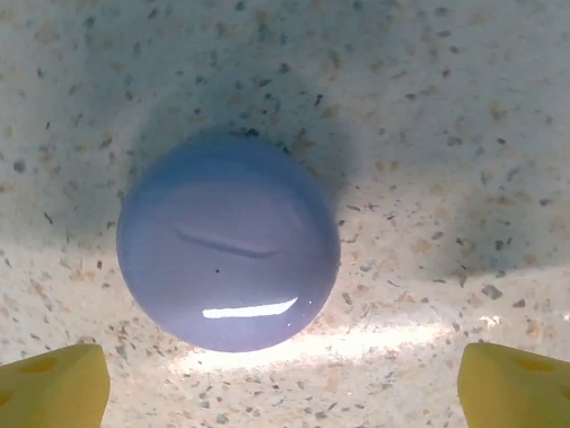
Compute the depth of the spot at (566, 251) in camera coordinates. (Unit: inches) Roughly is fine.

about 4 inches

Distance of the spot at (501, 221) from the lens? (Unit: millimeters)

about 104 millimeters

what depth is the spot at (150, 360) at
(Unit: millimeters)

about 126 millimeters

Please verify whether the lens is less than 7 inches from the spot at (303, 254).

yep

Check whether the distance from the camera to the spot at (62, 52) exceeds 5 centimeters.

yep

